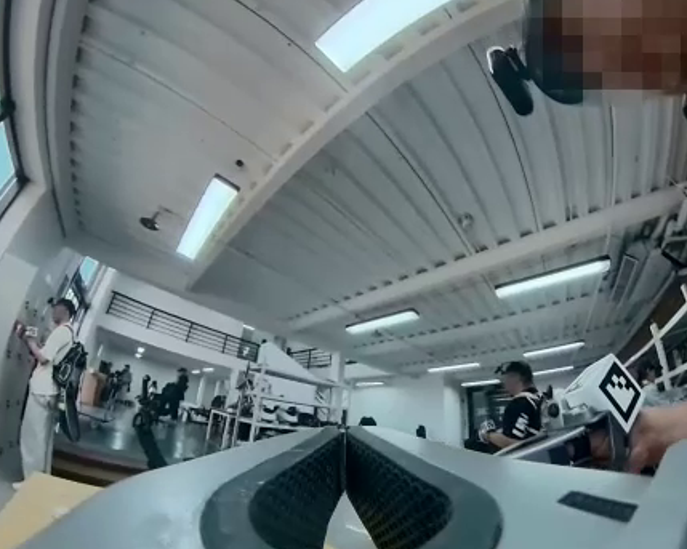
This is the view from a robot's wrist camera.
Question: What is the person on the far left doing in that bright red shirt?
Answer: The shirt is white or cream, not bright red, and the person is standing facing the wall with their hands raised toward it.

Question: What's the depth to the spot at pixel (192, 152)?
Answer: 1.68 m

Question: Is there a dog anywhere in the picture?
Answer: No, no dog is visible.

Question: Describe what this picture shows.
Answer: A wide-angle view past a gripper's dark textured fingers shows a large indoor space with a white ribbed ceiling, long bright lights, shelving, an upper railing and a few people.

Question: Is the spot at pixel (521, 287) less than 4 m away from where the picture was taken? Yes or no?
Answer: yes

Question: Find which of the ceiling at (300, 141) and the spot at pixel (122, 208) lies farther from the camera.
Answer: the spot at pixel (122, 208)

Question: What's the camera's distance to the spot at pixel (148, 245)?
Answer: 2.70 m

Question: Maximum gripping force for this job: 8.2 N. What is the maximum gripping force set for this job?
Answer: The maximum gripping force is 8.2 N.

